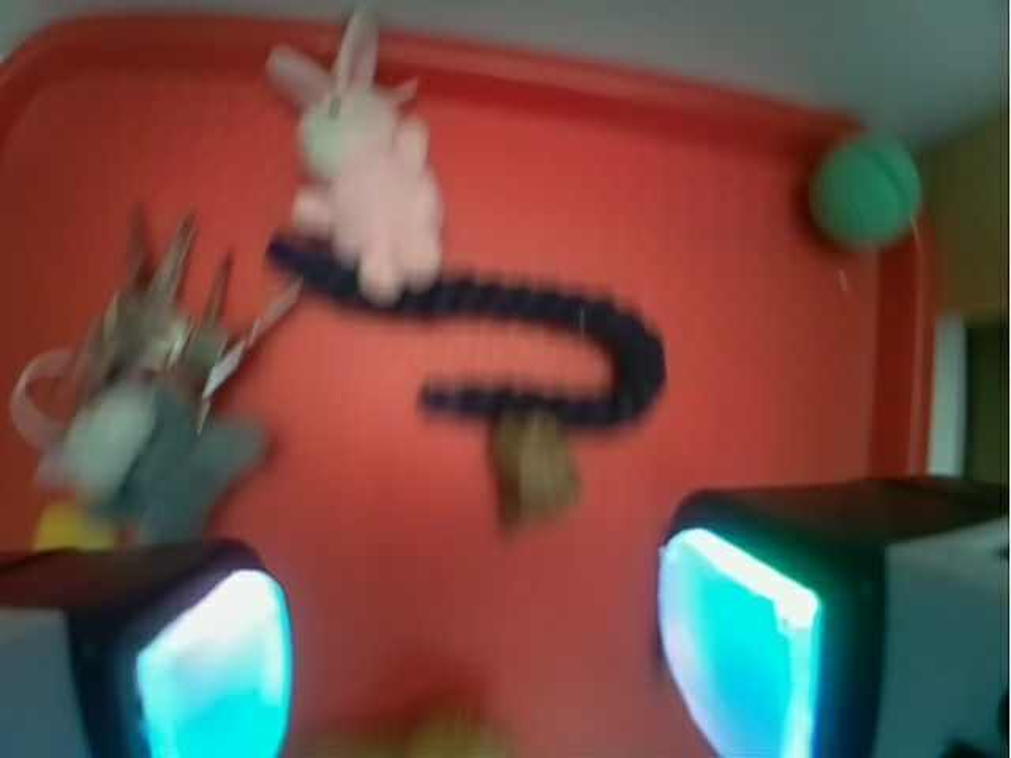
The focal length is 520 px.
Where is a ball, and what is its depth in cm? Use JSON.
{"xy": [868, 188], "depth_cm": 18.1}
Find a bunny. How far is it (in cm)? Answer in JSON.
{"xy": [367, 160], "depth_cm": 16.9}
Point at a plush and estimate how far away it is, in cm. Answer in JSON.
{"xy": [150, 449], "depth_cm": 15.7}
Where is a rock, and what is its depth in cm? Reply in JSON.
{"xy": [534, 466], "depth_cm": 16.6}
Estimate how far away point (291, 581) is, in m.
0.187
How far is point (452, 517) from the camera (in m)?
0.194
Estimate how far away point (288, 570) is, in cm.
18.7
